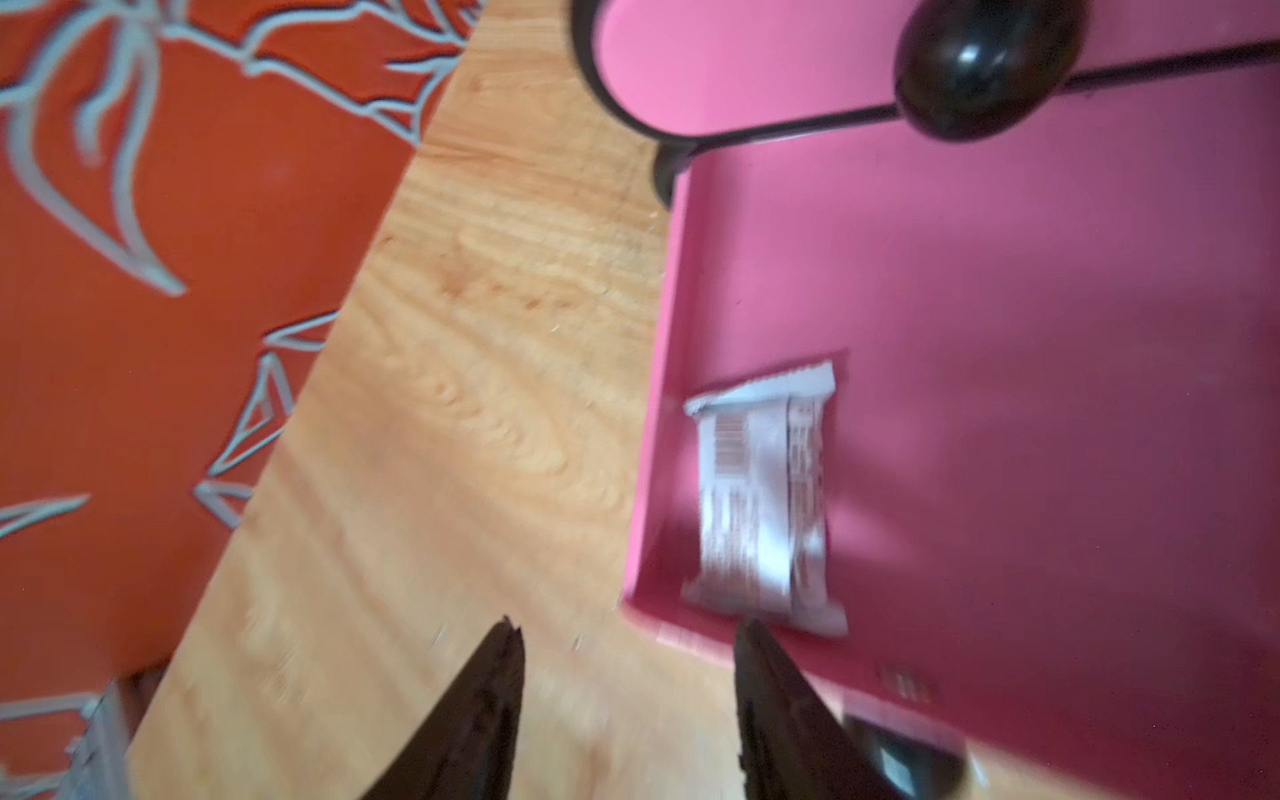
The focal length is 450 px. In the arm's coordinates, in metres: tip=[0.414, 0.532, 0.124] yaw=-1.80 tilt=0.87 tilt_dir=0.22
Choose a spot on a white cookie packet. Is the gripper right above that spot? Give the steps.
White cookie packet: at (762, 576)
Going straight down, the gripper lands at: (719, 607)
Gap right in the image ≈ 0.015 m
Gap up in the image ≈ 0.010 m
Image right, in the arm's axes = (cos(yaw), sin(yaw)) = (cos(-1.80), sin(-1.80)) = (-0.227, -0.974)
Image up, in the arm's axes = (-sin(yaw), cos(yaw)) = (0.974, -0.227)
Move = gap right × image right + gap up × image up = 0.015 × (-0.227, -0.974) + 0.010 × (0.974, -0.227) = (0.006, -0.017) m
Goal = tip + move = (0.414, 0.532) + (0.006, -0.017) = (0.420, 0.515) m
Distance to move = √(0.006² + (-0.017)²) = 0.018 m
Lined up (within 0.02 m)? 0.018 < 0.02, so yes
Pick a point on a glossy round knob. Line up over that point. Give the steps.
Glossy round knob: at (984, 59)
Going straight down, the gripper lands at: (719, 607)
Gap right in the image ≈ 0.082 m
Gap up in the image ≈ 0.112 m
Image right, in the arm's axes = (cos(yaw), sin(yaw)) = (cos(-1.80), sin(-1.80)) = (-0.227, -0.974)
Image up, in the arm's axes = (-sin(yaw), cos(yaw)) = (0.974, -0.227)
Move = gap right × image right + gap up × image up = 0.082 × (-0.227, -0.974) + 0.112 × (0.974, -0.227) = (0.090, -0.105) m
Goal = tip + move = (0.414, 0.532) + (0.090, -0.105) = (0.504, 0.427) m
Distance to move = √(0.090² + (-0.105)²) = 0.138 m
Lined up to begin with (within 0.02 m)? 0.138 ≥ 0.02, so no
